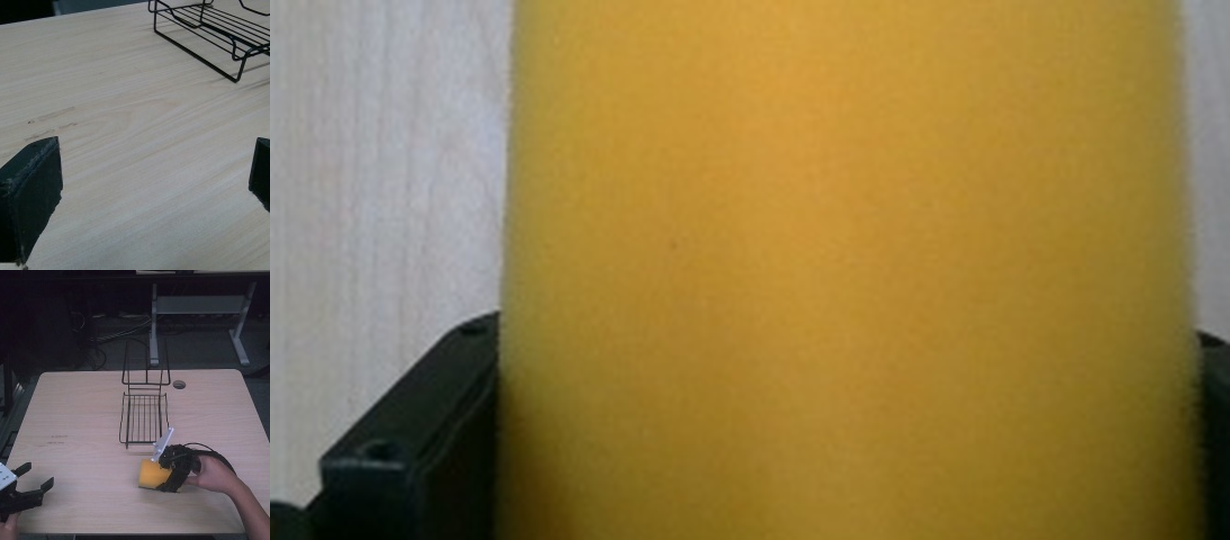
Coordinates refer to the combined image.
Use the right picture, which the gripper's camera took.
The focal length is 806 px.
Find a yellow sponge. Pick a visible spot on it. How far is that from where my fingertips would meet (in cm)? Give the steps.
Where the fingertips would meet: at (809, 342), depth: about 11.2 cm
Yellow sponge: at (843, 298), depth: about 7.2 cm
Forward = object depth - fingertip depth = 7.2 - 11.2 = -4.0 cm
Right of the fingertips: about 0.0 cm
Down from the fingertips: about -0.6 cm
Distance = sqrt(forward^2 + right^2 + down^2) = sqrt((-4.0)^2 + 0.0^2 + (-0.6)^2) = 4.0 cm
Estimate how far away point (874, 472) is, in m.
0.07
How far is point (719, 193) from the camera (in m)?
0.07
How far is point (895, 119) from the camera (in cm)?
7.3
